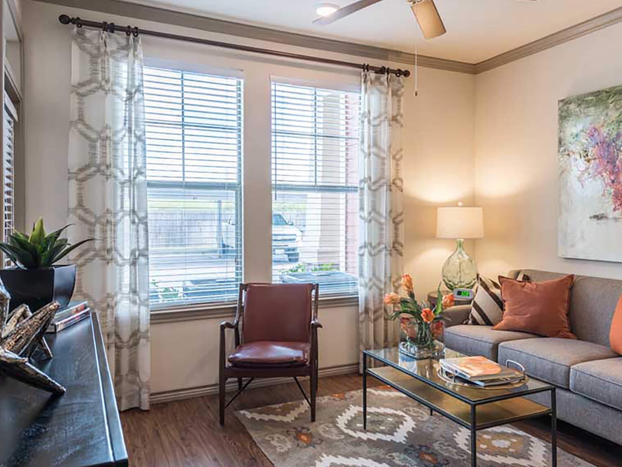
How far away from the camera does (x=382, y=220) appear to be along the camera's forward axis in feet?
14.9

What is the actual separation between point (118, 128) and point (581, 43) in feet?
11.3

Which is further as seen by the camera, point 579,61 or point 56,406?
point 579,61

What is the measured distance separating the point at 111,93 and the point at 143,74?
0.89 feet

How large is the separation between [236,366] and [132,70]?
2.10m

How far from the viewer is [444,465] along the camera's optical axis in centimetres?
282

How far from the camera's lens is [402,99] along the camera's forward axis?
4634 millimetres

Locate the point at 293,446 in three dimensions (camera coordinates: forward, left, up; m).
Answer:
(3.13, 0.09, -1.22)

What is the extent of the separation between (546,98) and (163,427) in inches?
148

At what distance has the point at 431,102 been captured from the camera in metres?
4.82

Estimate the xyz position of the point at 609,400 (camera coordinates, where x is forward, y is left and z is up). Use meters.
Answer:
(2.72, -1.57, -0.88)

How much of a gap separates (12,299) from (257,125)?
2.66 meters

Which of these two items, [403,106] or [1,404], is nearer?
[1,404]

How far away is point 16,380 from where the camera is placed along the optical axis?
1.32 m

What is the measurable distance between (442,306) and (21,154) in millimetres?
2838

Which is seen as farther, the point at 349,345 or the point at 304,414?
the point at 349,345

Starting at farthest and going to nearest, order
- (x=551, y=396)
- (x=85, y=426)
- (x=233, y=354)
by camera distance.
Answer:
(x=233, y=354) > (x=551, y=396) > (x=85, y=426)

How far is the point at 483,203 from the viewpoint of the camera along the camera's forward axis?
4970mm

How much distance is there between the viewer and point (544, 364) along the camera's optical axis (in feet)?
10.3

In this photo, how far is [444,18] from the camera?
12.5 ft

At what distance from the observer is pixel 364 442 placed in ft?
10.3

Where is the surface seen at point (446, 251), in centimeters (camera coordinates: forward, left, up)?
(495, -128, -16)

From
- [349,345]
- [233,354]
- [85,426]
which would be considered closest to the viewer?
[85,426]
